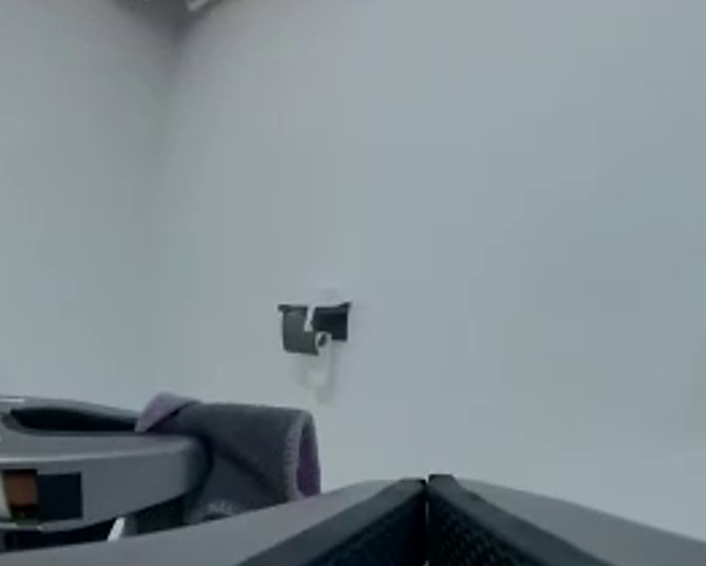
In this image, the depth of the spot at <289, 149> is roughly 1.31 metres.
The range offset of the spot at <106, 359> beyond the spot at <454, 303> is 0.70 metres.
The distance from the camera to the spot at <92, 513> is 0.14 metres.
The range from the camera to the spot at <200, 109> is 1.68 metres.
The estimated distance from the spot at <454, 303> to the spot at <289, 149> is 0.76 metres.
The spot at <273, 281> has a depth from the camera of 1.31 metres.
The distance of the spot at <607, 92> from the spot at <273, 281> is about 1.07 metres.
